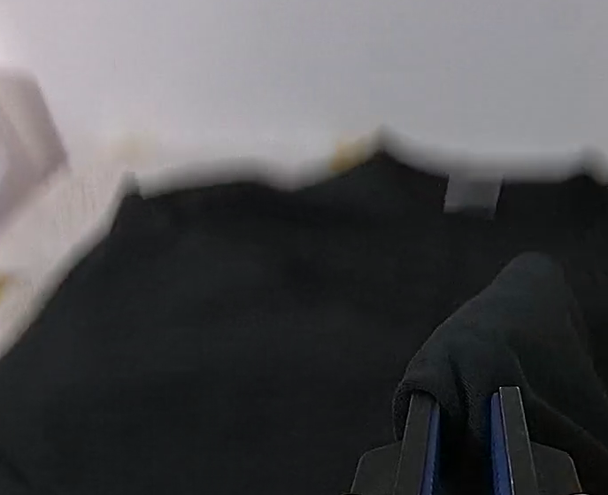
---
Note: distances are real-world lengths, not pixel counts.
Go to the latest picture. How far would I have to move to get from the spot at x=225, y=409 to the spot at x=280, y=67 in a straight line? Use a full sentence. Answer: The distance from the spot at x=225, y=409 to the spot at x=280, y=67 is 29.6cm.
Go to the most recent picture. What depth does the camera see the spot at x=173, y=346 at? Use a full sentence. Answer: In camera coordinates, the spot at x=173, y=346 has a depth of 28.8cm.
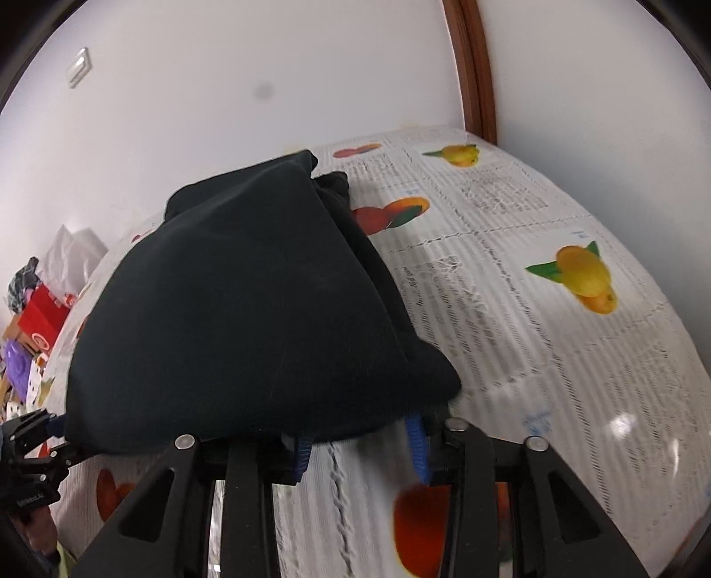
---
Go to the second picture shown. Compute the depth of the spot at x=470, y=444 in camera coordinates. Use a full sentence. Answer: From the look of it, the spot at x=470, y=444 is 6.8cm from the camera.
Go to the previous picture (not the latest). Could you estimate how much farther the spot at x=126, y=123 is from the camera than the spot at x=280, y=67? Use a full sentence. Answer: The depth of the spot at x=126, y=123 exceeds that of the spot at x=280, y=67 by 10.7cm.
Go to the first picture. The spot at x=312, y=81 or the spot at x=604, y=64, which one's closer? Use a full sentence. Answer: Between the spot at x=604, y=64 and the spot at x=312, y=81, the lens is nearest to the spot at x=604, y=64.
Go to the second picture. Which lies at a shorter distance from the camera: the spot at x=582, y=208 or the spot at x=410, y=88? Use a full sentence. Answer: Looking at the spot at x=582, y=208 and the spot at x=410, y=88, what sits nearer the lens is the spot at x=582, y=208.
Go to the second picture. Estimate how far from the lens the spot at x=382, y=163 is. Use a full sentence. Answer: Seen from the camera, the spot at x=382, y=163 lies at a depth of 33.3cm.
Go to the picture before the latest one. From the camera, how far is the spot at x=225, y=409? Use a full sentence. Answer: The estimated depth of the spot at x=225, y=409 from the camera is 25.6cm.
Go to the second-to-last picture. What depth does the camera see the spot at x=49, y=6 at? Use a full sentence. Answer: Along the camera's viewing axis, the spot at x=49, y=6 is 50.4cm out.
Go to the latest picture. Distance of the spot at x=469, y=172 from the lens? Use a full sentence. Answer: The z-distance from the camera to the spot at x=469, y=172 is 27.4cm.
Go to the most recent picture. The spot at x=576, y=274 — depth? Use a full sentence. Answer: The camera is separated from the spot at x=576, y=274 by 15.0cm.
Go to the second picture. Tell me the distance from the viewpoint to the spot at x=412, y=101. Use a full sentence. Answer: The range from the camera to the spot at x=412, y=101 is 44.0cm.
